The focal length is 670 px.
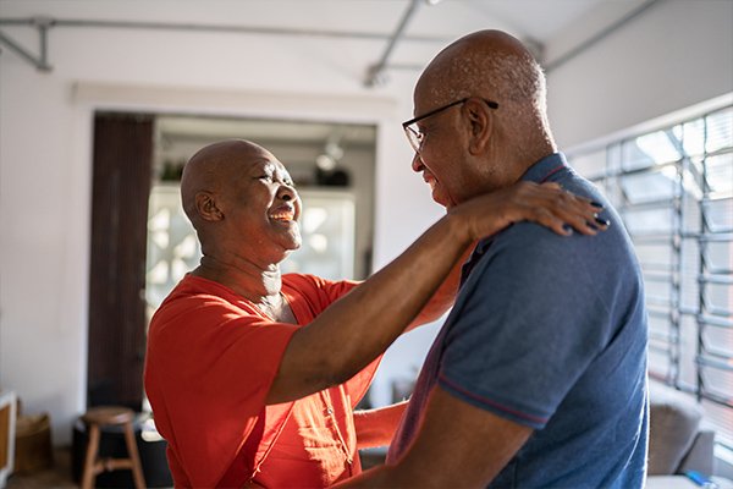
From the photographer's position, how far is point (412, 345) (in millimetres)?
5699

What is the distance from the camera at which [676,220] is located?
3.95 m

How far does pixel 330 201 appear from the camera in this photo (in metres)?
7.93

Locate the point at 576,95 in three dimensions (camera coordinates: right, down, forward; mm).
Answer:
(1552, -1100, 4949)

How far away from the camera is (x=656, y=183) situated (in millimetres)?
4277

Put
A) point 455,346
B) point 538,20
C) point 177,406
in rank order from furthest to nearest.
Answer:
1. point 538,20
2. point 177,406
3. point 455,346

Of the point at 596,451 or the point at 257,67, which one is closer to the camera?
the point at 596,451

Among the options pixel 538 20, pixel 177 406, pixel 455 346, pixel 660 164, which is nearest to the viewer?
pixel 455 346

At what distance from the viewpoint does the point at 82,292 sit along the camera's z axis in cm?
545

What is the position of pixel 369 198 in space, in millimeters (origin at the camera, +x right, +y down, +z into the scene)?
(48, -724, 10562)

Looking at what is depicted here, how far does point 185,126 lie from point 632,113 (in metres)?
6.07

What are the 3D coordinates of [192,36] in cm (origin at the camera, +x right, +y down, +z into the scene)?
(-142, -170, 546)

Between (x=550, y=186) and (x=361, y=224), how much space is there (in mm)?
9232

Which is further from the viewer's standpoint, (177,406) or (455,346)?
(177,406)

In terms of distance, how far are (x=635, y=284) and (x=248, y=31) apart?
4994 millimetres

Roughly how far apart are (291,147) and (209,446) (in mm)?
9383

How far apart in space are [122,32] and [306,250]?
3036 millimetres

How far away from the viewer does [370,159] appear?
34.7ft

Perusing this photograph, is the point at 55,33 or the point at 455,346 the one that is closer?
the point at 455,346

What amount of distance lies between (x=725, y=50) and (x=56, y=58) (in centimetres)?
478

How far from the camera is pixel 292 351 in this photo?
3.53 ft

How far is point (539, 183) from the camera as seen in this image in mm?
1073

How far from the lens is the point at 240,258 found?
1562 mm
